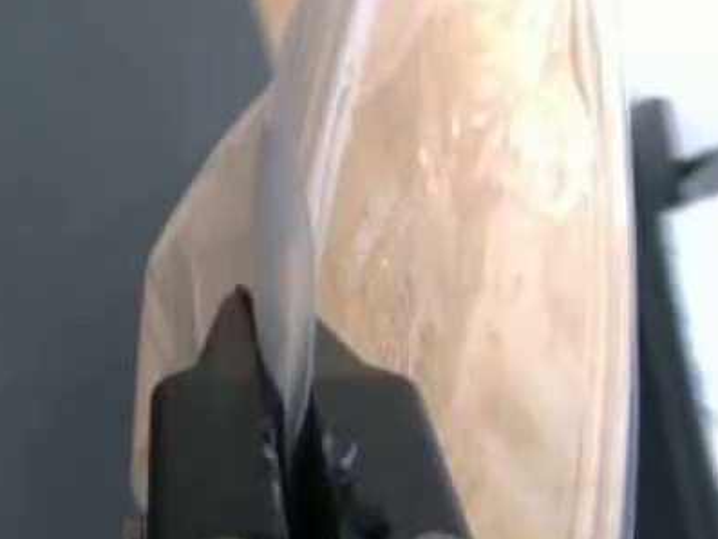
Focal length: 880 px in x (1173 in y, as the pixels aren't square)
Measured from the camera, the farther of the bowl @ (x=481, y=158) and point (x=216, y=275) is the bowl @ (x=481, y=158).
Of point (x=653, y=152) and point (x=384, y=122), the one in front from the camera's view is point (x=384, y=122).
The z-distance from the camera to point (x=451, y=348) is 20 cm.
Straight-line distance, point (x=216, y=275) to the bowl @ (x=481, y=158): 7 cm.
